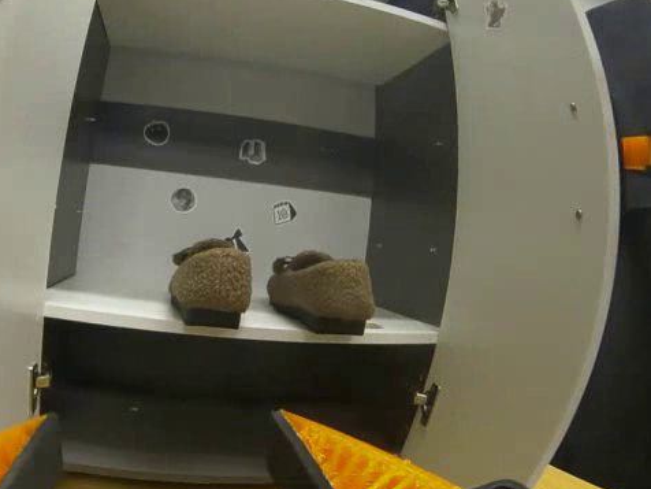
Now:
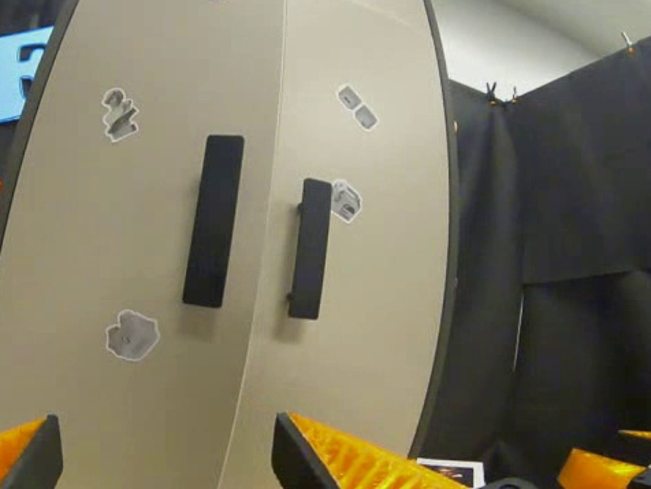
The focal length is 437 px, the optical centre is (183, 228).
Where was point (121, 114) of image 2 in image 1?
moved
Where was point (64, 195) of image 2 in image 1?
moved
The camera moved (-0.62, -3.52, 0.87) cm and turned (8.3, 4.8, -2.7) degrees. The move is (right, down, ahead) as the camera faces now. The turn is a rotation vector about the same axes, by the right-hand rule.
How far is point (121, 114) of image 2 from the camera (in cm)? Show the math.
Same point in image 1: it moved, so can't triangulate
Estimated depth ≈ 37.2 cm
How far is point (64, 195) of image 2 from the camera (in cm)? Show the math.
Same point in image 1: it moved, so can't triangulate
Estimated depth ≈ 36.6 cm
